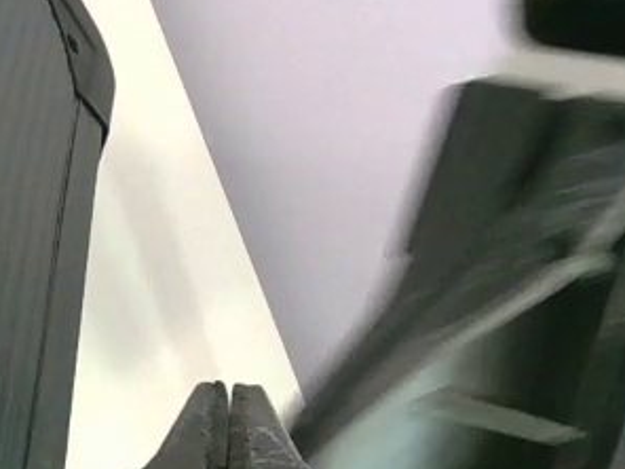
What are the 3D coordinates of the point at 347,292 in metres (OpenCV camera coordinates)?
(0.030, 0.054, 0.835)

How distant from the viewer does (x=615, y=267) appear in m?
0.209

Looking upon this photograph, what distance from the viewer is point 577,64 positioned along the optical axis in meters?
0.235

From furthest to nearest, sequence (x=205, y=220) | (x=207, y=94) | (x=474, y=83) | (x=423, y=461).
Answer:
(x=207, y=94) > (x=205, y=220) > (x=474, y=83) > (x=423, y=461)

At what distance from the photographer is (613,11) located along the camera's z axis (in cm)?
23.0

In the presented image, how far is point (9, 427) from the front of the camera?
0.291m

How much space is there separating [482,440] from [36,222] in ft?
0.742

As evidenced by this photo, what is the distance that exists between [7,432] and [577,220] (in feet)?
0.632

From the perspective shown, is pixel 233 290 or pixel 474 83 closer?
pixel 474 83

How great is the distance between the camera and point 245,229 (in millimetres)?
837

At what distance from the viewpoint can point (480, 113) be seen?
0.229 meters

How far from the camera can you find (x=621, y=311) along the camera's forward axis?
21.0 centimetres

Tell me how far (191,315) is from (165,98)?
6.28 inches

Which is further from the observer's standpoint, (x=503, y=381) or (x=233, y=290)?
(x=233, y=290)

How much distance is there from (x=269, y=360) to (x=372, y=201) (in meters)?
0.233

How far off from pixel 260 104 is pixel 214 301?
12.21 inches

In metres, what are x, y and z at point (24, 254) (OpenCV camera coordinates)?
(-0.110, 0.008, 0.338)

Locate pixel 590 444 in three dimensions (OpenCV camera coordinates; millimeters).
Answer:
(62, 48, 207)

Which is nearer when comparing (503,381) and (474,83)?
(503,381)

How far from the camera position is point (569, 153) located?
21.3 cm

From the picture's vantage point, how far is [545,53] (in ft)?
0.796

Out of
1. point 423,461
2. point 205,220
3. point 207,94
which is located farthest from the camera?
point 207,94

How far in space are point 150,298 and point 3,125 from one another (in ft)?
0.428
